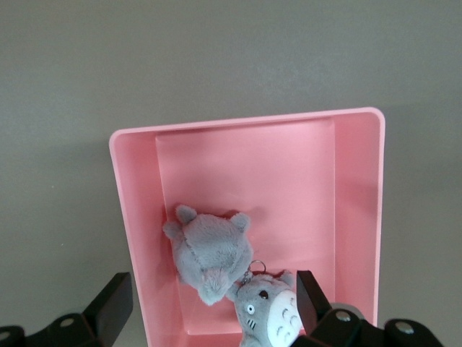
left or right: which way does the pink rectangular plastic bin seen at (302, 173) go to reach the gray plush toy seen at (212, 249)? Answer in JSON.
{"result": "left"}

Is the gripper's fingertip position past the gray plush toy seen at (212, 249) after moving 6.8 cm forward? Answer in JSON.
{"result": false}

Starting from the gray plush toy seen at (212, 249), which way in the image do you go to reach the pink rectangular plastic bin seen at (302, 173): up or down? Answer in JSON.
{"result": "up"}

